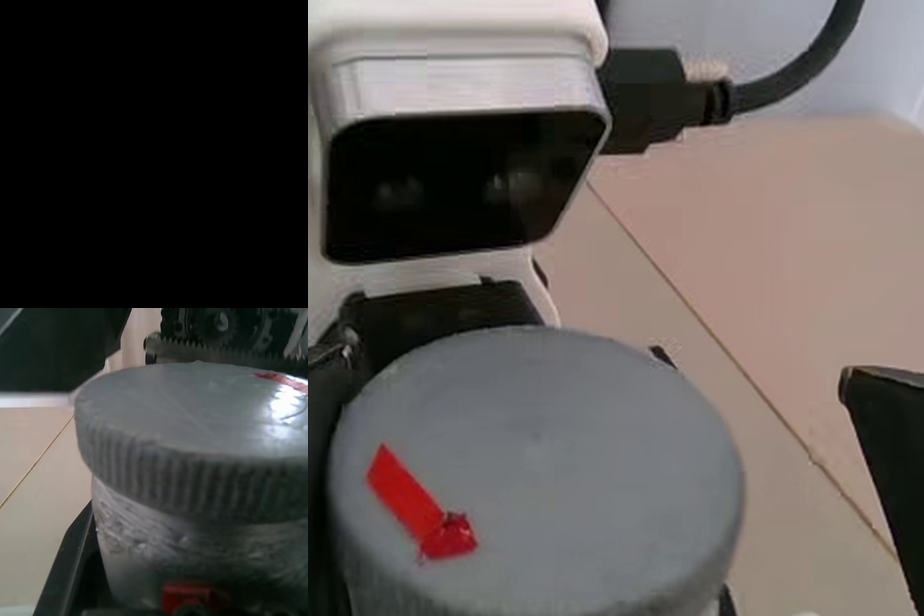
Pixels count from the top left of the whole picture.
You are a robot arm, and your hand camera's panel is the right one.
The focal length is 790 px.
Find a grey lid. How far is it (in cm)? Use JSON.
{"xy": [555, 465], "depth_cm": 8.5}
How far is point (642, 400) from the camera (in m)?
0.098
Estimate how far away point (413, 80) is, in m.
0.101
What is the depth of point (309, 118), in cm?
10.6
